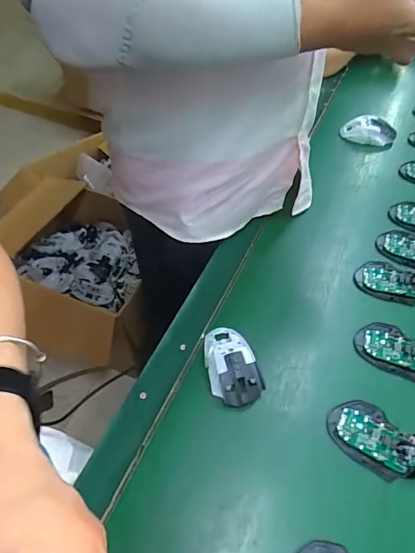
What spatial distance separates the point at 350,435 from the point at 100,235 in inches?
39.85

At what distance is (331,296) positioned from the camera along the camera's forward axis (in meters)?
0.650

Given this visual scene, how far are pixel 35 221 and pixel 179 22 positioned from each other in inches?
54.83

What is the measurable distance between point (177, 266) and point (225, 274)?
0.109m

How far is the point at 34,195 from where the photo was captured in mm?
1600

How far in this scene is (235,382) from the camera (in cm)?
53.3

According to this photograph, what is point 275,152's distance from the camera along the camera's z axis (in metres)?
0.621

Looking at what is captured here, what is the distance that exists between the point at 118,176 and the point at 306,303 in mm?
374

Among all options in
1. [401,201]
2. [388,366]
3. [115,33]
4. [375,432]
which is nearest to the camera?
[115,33]

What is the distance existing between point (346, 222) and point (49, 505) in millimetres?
678

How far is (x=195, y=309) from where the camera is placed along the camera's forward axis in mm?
621

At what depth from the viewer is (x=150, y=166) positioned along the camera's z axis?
61.4 centimetres

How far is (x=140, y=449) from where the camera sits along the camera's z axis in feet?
1.672

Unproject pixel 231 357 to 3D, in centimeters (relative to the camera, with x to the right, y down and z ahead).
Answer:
(3.1, 10.6, 53.4)

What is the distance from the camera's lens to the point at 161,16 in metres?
0.457

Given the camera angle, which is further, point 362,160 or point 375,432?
point 362,160

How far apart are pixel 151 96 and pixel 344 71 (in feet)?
2.591

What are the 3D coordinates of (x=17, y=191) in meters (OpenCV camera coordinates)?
(-0.749, -0.336, 1.615)

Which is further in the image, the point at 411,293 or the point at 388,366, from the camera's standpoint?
the point at 411,293

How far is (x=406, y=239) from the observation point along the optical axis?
2.342 ft

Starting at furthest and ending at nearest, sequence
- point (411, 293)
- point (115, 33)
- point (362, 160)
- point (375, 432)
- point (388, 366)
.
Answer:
point (362, 160) > point (411, 293) > point (388, 366) > point (375, 432) > point (115, 33)

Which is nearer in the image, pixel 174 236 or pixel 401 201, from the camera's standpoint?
pixel 174 236

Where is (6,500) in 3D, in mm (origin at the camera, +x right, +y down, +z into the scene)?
(-96, 107, 197)
